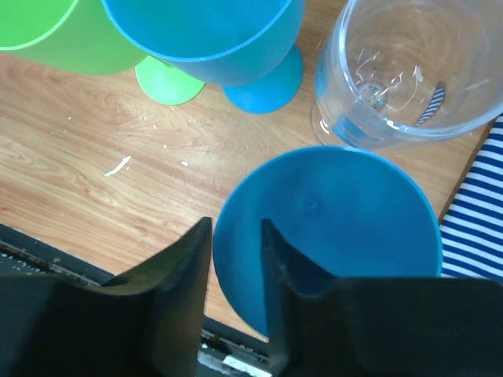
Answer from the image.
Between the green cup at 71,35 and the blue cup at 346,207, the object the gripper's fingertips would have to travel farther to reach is the green cup.
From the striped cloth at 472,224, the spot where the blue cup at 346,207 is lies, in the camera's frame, 13.5 cm to the left, 2.1 cm up and 9.9 cm back.
